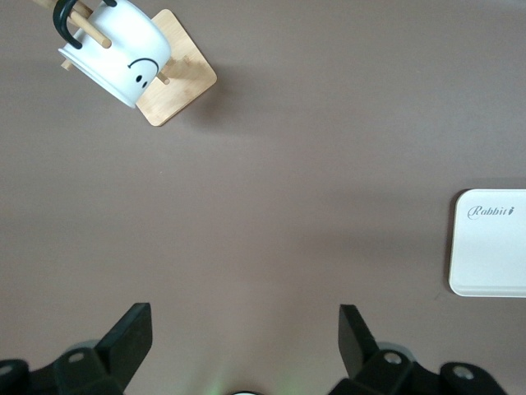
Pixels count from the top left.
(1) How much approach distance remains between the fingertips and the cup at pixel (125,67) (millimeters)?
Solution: 203 mm along the approach axis.
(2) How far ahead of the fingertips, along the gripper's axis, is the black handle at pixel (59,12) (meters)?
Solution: Approx. 0.161 m.
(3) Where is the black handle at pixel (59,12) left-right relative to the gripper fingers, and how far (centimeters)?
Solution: That's 18.9 cm to the left.
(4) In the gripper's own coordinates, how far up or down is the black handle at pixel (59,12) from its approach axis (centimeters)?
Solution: Go 23.0 cm up.
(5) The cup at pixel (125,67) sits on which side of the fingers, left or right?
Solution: That's left.
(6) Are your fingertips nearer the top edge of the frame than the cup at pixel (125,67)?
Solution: No.
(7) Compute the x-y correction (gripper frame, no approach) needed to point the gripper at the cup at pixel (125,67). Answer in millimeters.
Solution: You'd move 146 mm to the left and 192 mm up.
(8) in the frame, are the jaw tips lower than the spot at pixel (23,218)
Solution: Yes.
